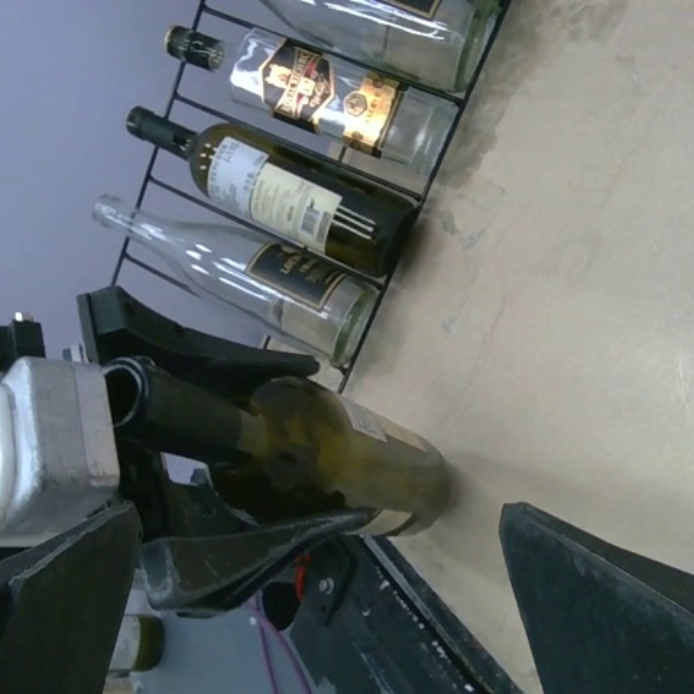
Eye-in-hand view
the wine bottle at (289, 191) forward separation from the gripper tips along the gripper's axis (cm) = 41.1
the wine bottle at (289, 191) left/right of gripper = left
